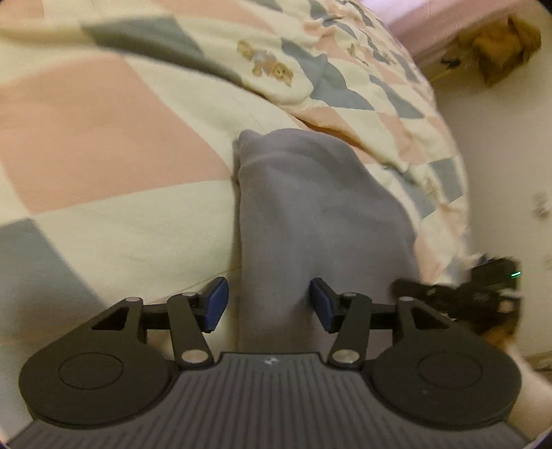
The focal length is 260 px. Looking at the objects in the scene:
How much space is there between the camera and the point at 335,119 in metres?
0.313

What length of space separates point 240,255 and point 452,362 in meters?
0.134

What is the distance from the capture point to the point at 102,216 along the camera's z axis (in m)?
0.114

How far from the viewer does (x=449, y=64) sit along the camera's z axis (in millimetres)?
1327

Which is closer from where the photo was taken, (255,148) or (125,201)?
(125,201)

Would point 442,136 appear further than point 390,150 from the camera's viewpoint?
Yes

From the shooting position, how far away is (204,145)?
0.169 m

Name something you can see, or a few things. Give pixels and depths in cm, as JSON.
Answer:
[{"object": "quilt", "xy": [121, 145], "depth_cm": 13.2}, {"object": "grey cloth", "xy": [311, 214], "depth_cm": 17.0}]

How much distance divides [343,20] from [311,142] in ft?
1.838

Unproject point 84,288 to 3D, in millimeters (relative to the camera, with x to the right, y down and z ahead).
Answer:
(-90, 34, 96)

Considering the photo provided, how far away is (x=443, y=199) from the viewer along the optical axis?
0.549 meters

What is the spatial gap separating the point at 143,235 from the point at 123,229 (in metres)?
0.011

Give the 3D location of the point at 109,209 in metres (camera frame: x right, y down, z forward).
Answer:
(-0.086, -0.005, 0.117)

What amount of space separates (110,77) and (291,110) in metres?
0.189

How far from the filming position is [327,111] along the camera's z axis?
0.308 metres

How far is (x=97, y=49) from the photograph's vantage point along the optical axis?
0.445 ft

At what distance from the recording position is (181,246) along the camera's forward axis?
0.136 meters
